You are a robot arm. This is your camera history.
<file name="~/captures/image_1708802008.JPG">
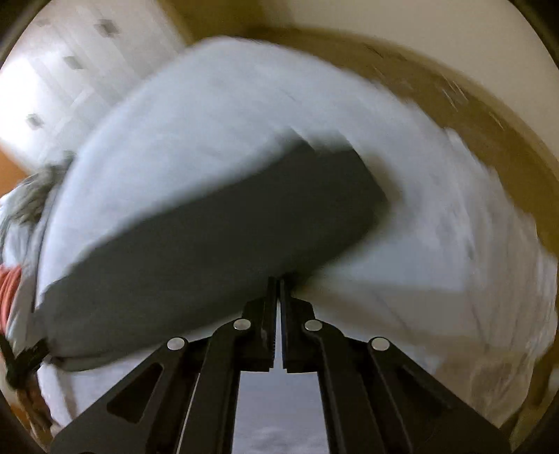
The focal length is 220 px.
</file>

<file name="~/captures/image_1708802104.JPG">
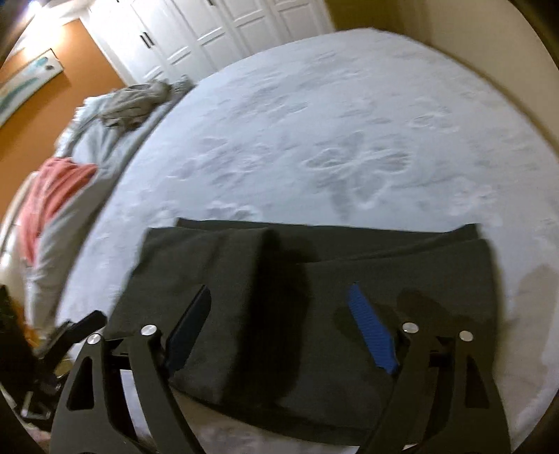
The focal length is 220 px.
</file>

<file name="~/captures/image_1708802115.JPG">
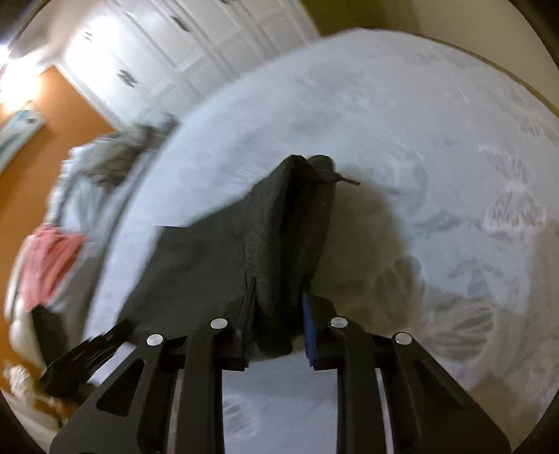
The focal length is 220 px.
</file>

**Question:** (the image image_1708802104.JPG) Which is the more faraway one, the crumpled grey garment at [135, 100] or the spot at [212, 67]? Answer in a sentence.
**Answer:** Seen from the camera, of the crumpled grey garment at [135, 100] and the spot at [212, 67] the further one is the spot at [212, 67].

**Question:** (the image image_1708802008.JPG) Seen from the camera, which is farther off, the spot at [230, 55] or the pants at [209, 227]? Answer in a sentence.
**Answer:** Of the pair the spot at [230, 55] and the pants at [209, 227], the one farther out is the spot at [230, 55].

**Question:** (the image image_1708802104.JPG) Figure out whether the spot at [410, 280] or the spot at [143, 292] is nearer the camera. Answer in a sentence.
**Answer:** Between the spot at [143, 292] and the spot at [410, 280], the one that comes first in depth is the spot at [410, 280].

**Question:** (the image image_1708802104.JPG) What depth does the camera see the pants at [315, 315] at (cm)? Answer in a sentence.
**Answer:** The range from the camera to the pants at [315, 315] is 16.5 centimeters.

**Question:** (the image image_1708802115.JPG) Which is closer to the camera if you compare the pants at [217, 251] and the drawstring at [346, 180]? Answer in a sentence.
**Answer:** Out of the pants at [217, 251] and the drawstring at [346, 180], closest to the camera is the drawstring.

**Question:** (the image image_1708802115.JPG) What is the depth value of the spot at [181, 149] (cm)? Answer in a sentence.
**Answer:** The scene depth at the spot at [181, 149] is 69.1 centimeters.

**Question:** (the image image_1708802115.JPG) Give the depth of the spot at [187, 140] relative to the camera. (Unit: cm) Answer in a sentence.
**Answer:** Seen from the camera, the spot at [187, 140] lies at a depth of 72.2 centimeters.

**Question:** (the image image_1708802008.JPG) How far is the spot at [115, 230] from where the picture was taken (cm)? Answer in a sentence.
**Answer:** Relative to the camera, the spot at [115, 230] sits at a depth of 24.6 centimeters.

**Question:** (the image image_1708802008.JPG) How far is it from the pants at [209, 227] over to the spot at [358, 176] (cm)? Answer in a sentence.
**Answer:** The spot at [358, 176] lies at a distance from the pants at [209, 227] of about 13.2 centimeters.

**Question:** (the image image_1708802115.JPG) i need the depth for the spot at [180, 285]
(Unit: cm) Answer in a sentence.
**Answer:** In camera coordinates, the spot at [180, 285] has a depth of 27.0 centimeters.

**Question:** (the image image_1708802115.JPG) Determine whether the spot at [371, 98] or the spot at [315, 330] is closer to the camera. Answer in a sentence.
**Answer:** In the depth comparison of the spot at [371, 98] and the spot at [315, 330], the closer one is the spot at [315, 330].

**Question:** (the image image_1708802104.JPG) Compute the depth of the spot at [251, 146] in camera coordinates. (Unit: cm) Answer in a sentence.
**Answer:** Looking through the camera, the spot at [251, 146] is about 34.9 centimeters away.

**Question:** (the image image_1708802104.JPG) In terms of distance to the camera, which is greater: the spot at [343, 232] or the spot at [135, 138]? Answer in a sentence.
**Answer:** Between the spot at [343, 232] and the spot at [135, 138], the greater distance from the camera belongs to the spot at [135, 138].

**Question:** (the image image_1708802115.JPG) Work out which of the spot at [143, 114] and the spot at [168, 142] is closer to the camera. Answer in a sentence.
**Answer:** Of the spot at [143, 114] and the spot at [168, 142], the one in front from the camera's view is the spot at [168, 142].

